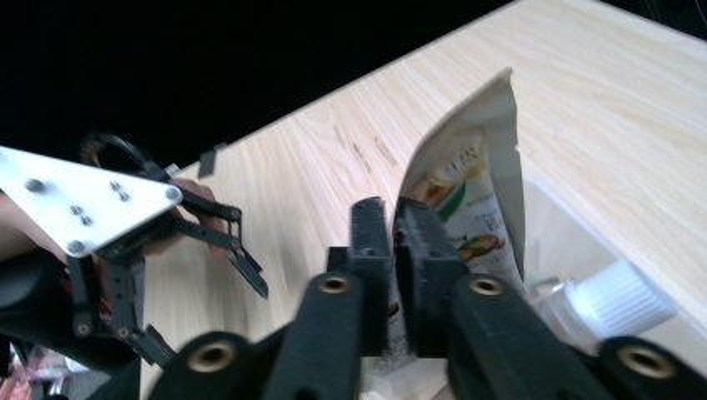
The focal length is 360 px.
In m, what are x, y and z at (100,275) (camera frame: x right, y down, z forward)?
(-0.166, 0.049, 0.237)

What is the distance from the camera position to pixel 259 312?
31.3cm

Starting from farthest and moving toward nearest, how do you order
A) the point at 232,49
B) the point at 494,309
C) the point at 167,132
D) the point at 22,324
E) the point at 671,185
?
the point at 167,132, the point at 232,49, the point at 22,324, the point at 671,185, the point at 494,309

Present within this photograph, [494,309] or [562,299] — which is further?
[562,299]

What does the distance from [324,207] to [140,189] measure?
182 millimetres

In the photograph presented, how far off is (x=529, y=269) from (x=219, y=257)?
0.280m

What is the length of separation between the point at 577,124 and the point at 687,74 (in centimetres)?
10.5

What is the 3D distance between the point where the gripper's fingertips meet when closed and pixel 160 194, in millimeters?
149

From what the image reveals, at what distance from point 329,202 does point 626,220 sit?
244 millimetres

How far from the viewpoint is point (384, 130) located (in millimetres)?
398

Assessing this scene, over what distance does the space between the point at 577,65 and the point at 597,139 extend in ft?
0.344

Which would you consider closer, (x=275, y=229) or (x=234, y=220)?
(x=234, y=220)

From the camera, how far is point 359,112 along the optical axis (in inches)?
16.90

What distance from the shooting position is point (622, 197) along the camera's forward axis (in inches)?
10.85

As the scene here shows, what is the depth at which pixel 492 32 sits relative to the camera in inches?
17.51

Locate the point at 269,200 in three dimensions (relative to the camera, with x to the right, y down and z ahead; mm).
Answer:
(-89, 0, 388)

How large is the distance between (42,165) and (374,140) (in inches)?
11.11

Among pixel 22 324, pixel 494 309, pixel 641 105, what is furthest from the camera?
pixel 22 324

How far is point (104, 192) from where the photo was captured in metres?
0.195

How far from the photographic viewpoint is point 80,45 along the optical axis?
797 mm

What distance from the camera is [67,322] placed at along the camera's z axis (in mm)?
424

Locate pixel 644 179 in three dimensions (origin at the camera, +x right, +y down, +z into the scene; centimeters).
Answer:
(22.7, -1.7, 27.9)

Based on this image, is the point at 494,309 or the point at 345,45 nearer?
the point at 494,309

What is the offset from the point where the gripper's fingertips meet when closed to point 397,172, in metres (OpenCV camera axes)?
(0.036, -0.037, 0.245)

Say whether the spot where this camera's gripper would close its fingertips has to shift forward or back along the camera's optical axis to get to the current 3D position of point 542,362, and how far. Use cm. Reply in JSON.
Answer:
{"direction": "back", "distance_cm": 6.2}

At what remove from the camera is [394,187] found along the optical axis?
348 mm

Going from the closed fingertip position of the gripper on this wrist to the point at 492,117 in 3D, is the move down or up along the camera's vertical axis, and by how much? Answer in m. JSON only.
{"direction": "up", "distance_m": 0.034}
